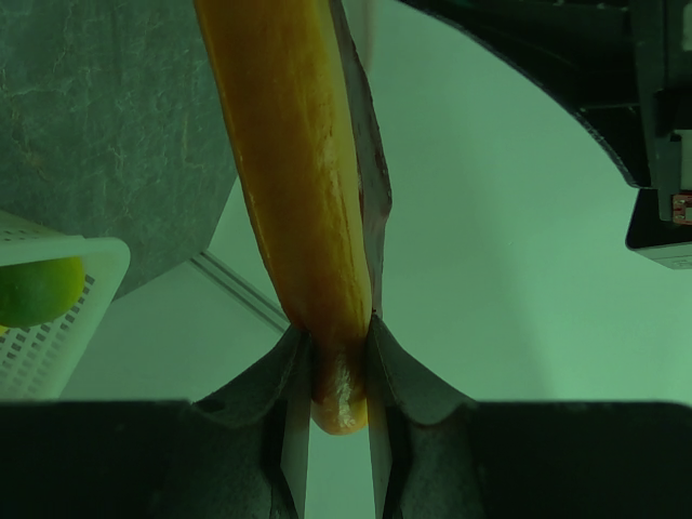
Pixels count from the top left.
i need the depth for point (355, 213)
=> Depth: 108 millimeters.
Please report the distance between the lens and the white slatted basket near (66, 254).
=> 273 millimeters, roughly.
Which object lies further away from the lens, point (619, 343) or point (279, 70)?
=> My answer is point (619, 343).
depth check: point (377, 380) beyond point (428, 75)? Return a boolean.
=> False
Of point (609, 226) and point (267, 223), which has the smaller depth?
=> Point (267, 223) is in front.
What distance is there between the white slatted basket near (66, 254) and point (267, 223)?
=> 234 millimeters or so.
